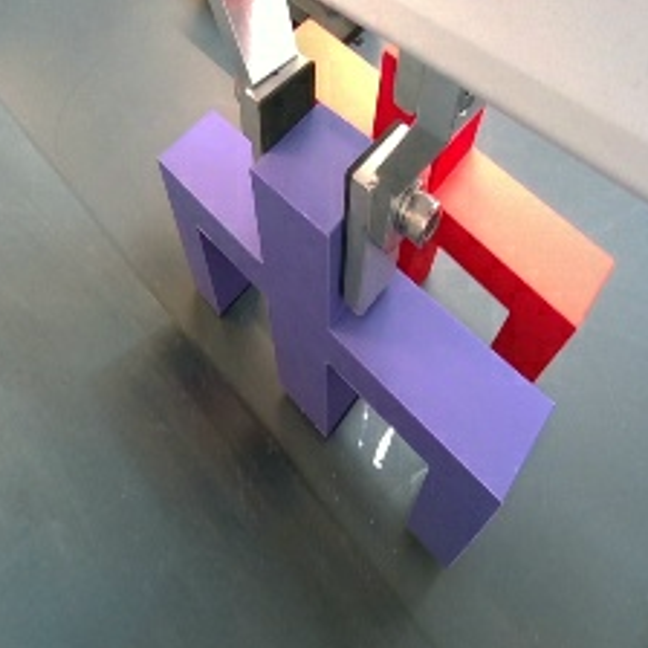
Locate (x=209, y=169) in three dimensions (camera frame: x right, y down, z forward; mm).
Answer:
(-47, -47, 183)

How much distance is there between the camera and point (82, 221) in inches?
9.06

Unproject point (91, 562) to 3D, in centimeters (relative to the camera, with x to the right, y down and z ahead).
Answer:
(-6.2, 4.8, 11.4)

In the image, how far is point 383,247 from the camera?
0.12 meters

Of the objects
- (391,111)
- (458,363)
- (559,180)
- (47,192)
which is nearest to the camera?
(458,363)

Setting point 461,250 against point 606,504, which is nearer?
point 461,250

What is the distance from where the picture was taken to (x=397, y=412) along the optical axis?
143 millimetres

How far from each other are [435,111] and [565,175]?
0.21 meters

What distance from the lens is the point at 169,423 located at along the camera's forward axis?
167 mm

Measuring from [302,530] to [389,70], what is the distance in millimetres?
130

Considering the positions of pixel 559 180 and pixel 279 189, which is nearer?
pixel 279 189

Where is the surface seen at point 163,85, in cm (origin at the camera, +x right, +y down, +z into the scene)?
(-10.7, -12.0, 29.7)

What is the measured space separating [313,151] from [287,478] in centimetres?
9.9

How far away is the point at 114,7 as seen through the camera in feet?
1.07

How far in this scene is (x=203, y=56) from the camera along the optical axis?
0.31 meters

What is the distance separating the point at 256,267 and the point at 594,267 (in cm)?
12.3

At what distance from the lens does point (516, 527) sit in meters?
0.20

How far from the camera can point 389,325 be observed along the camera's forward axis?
0.15 metres

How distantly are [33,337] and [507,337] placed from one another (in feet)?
0.59

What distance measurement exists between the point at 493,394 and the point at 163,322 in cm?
14.7

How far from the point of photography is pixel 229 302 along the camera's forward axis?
22.8 cm

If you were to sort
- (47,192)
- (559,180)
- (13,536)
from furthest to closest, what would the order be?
(559,180), (47,192), (13,536)

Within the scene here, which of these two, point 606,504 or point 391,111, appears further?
point 606,504
